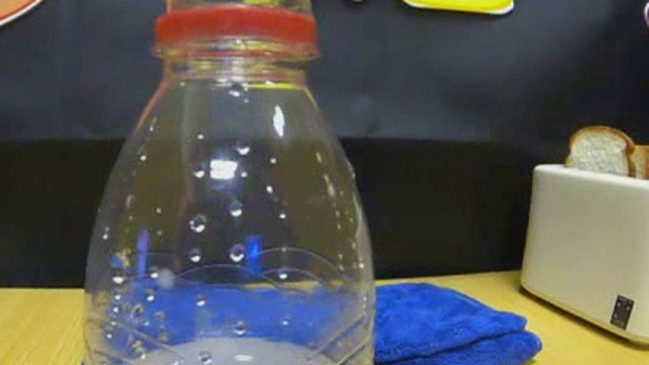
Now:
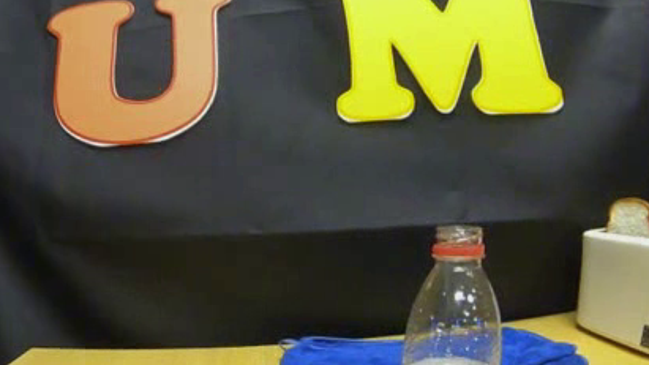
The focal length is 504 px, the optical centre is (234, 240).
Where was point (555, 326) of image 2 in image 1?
[491, 288]
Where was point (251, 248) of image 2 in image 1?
[84, 162]
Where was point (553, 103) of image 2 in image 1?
[500, 3]
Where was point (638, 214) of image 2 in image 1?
[611, 147]
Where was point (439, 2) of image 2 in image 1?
out of view
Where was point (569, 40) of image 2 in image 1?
out of view
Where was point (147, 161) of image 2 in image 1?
out of view
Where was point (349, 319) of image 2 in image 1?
hidden
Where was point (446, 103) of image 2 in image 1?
out of view
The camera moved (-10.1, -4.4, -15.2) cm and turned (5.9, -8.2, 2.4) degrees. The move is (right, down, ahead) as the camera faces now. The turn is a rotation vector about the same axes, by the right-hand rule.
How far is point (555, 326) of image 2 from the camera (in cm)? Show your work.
Match in image 1: (491, 288)
Lens distortion: too large to triangulate
Estimated depth ≈ 57.9 cm
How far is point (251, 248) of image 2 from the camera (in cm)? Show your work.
Match in image 1: (84, 162)
Lens distortion: too large to triangulate
Estimated depth ≈ 64.4 cm
